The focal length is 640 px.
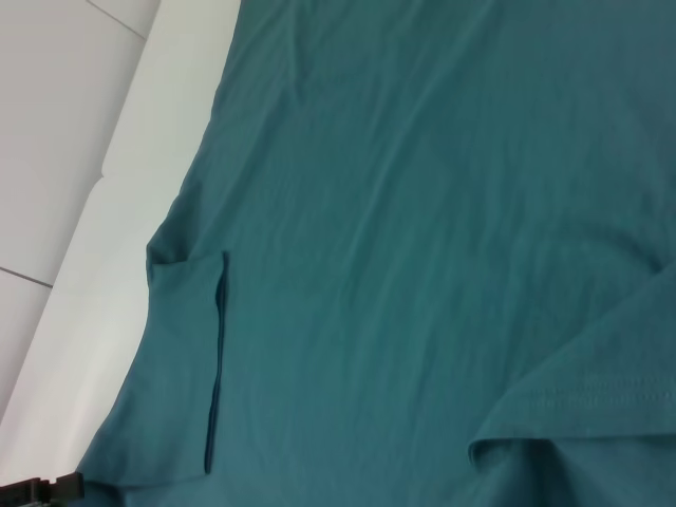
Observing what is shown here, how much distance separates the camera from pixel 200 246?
59.2cm

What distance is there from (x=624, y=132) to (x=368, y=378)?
0.199 metres

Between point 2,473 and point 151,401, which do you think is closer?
point 151,401

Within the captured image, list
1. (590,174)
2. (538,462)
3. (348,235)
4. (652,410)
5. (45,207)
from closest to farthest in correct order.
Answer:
(652,410) < (538,462) < (590,174) < (348,235) < (45,207)

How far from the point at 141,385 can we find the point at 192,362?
64mm

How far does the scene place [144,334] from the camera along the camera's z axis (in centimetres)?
58.5

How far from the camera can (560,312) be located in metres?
0.318

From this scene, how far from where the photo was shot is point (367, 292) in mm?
420

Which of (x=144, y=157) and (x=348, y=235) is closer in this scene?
(x=348, y=235)

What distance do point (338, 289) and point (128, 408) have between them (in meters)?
0.242

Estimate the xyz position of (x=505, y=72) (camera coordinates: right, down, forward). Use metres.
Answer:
(0.102, -0.117, 0.408)

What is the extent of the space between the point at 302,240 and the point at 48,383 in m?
0.418

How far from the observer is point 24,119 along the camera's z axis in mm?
840

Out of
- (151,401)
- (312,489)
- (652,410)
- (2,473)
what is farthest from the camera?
(2,473)

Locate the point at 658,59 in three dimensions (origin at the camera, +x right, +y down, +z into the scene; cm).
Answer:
(16.3, -10.2, 33.5)

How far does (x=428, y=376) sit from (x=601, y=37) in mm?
216

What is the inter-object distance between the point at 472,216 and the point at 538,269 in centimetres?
6.0

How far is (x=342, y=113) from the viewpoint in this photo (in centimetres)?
51.9

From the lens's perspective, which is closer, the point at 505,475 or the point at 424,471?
the point at 505,475

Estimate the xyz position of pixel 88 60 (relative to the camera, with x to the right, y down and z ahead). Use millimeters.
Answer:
(-356, -273, 900)

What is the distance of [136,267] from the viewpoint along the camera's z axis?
68.4 centimetres

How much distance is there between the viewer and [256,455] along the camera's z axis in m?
0.437

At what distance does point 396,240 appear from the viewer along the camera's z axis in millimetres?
418
